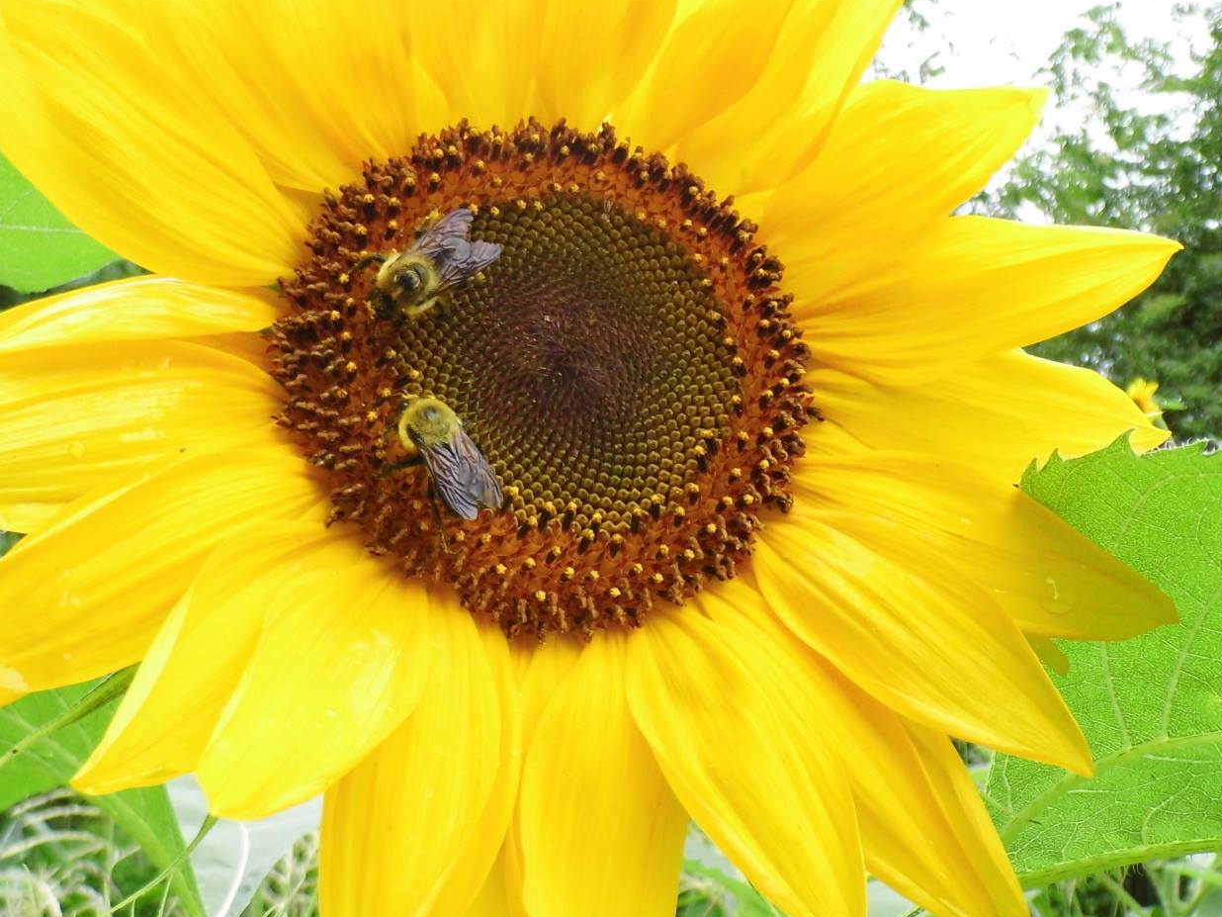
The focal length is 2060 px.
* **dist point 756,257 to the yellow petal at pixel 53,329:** 9.1 centimetres
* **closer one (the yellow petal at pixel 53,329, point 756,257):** the yellow petal at pixel 53,329
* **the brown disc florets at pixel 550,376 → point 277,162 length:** 5.3 centimetres
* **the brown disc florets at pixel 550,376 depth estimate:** 27.2 centimetres
